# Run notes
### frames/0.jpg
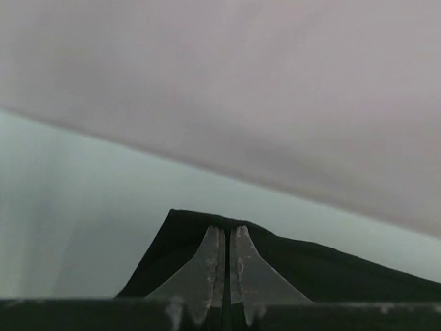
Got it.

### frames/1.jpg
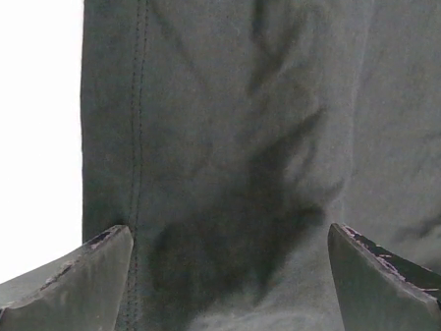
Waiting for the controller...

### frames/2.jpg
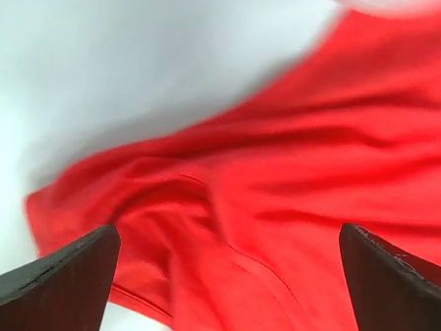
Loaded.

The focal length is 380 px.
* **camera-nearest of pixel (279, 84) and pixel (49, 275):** pixel (49, 275)
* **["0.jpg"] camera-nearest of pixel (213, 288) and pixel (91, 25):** pixel (213, 288)
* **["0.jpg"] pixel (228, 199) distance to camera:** 35.9 cm
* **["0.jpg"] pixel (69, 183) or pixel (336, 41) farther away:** pixel (69, 183)
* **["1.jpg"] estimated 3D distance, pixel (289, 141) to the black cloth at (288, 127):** 0.6 cm
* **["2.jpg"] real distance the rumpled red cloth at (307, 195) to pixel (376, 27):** 10.1 cm
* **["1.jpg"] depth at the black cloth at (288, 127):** 15.8 cm
